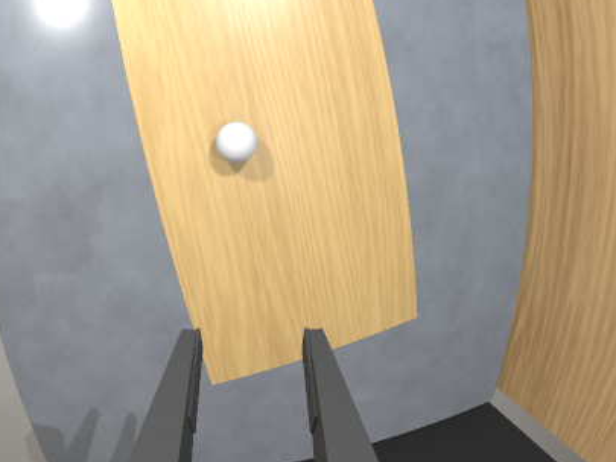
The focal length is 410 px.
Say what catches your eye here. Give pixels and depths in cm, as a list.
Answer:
- ball (236, 142): 38.7 cm

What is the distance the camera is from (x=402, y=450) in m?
0.624

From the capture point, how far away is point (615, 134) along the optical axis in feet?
1.514

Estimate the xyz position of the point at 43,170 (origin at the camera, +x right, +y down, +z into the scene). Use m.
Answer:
(-0.281, -0.061, 0.368)

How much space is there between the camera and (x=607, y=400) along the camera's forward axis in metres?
0.489

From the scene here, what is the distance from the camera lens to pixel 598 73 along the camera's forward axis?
0.465 m

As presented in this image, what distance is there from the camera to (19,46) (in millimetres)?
324

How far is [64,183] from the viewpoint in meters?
0.379

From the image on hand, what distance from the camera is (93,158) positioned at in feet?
1.259

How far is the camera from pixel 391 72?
467 millimetres
